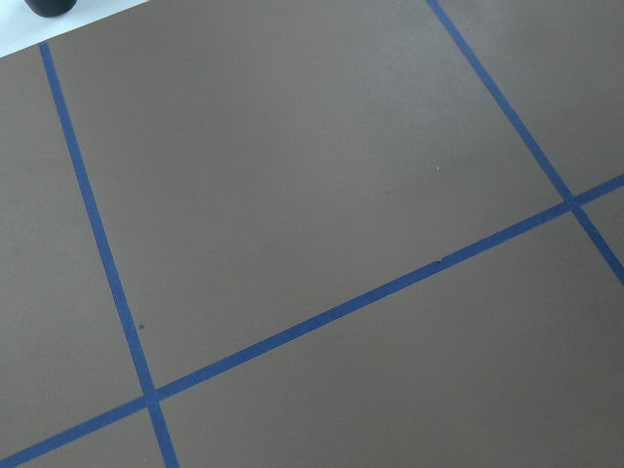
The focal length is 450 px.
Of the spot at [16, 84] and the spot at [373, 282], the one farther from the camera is the spot at [16, 84].
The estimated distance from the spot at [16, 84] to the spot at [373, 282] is 0.43 meters.
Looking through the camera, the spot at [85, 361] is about 0.39 meters away.
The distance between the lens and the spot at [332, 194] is 0.43 meters.
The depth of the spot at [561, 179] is 0.42 meters.
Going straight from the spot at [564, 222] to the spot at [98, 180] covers 0.44 meters.
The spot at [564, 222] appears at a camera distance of 0.41 meters.
